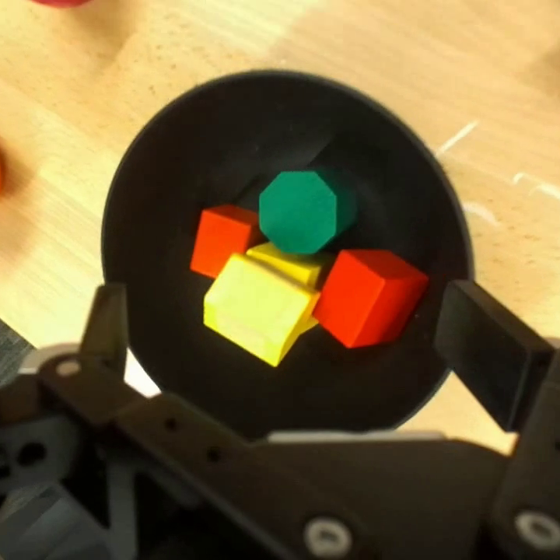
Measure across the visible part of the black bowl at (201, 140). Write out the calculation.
Physical size ≈ 16.7 cm
Opposite edges: (102, 263), (470, 241)
Apparent size = √((470 − 102)² + (263 − 241)²) = 369 px
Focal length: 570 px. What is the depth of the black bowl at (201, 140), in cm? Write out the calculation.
Depth = focal length × physical size ÷ apparent size = 570 × 16.7 ÷ 369 = 25.8 cm
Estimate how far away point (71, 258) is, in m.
0.386
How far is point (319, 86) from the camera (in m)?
0.218
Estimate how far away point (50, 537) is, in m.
1.030
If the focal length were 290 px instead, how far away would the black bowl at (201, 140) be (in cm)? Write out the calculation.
Depth = focal length × physical size ÷ apparent size = 290 × 16.7 ÷ 369 = 13.1 cm
